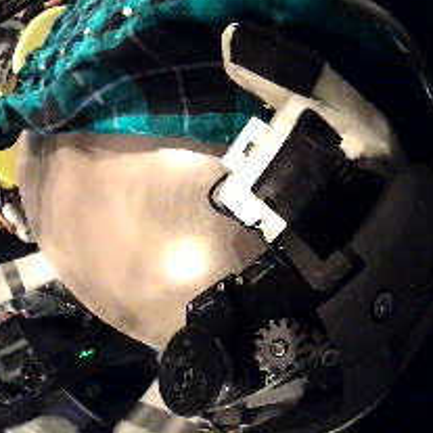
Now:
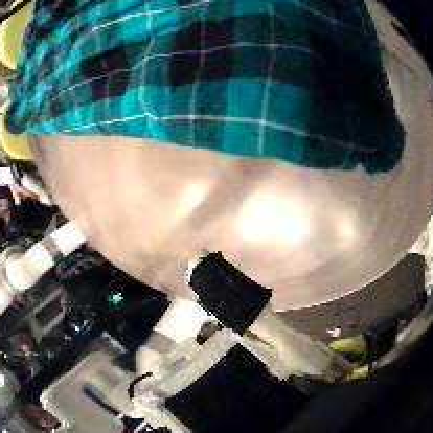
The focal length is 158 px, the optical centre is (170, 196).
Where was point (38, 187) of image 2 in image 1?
[18, 219]
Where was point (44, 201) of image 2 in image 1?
[22, 237]
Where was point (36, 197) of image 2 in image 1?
[14, 230]
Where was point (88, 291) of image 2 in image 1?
[53, 341]
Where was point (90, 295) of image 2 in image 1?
[55, 346]
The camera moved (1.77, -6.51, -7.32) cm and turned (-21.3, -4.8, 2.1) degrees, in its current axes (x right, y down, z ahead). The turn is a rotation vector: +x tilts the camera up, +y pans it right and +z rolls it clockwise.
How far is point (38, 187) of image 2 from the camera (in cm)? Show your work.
In image 1: (18, 219)
Lens distortion: too large to triangulate
Estimated depth ≈ 119.1 cm
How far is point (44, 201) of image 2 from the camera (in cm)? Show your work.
In image 1: (22, 237)
Lens distortion: too large to triangulate
Estimated depth ≈ 125.8 cm
